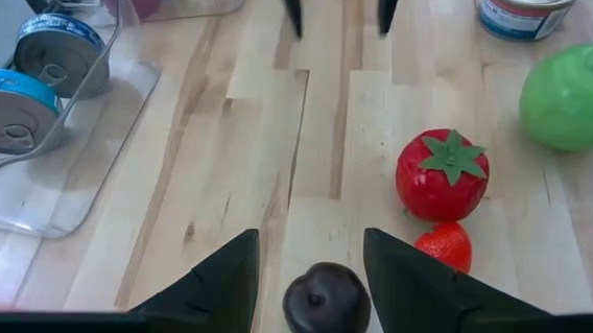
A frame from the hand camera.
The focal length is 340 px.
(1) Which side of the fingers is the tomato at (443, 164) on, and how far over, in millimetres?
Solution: right: 99 millimetres
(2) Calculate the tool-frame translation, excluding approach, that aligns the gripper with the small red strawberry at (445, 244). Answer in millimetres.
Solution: right: 102 millimetres, down: 66 millimetres
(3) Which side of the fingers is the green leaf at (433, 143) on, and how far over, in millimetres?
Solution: right: 97 millimetres
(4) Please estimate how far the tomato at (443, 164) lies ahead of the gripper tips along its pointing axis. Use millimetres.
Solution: approx. 125 millimetres
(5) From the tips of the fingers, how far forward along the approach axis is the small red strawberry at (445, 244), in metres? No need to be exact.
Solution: approx. 0.11 metres
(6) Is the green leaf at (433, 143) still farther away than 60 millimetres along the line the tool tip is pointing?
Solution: yes
